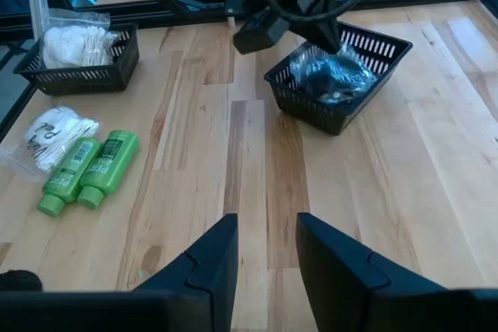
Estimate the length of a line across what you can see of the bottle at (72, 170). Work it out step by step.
Physical span ~ 9.8 cm
Edge pixels: (47, 213), (92, 138)
Span in pixels = sqrt((92 - 47)**2 + (213 - 138)**2) = 87 px
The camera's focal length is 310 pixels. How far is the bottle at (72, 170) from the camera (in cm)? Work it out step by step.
Distance from the camera = focal length * physical span / span in pixels = 310 * 9.8 / 87 = 34.9 cm
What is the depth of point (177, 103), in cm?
43.0
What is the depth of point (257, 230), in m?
0.302
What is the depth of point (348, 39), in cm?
41.9
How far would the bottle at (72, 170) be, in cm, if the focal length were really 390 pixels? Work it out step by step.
Distance from the camera = focal length * physical span / span in pixels = 390 * 9.8 / 87 = 43.9 cm
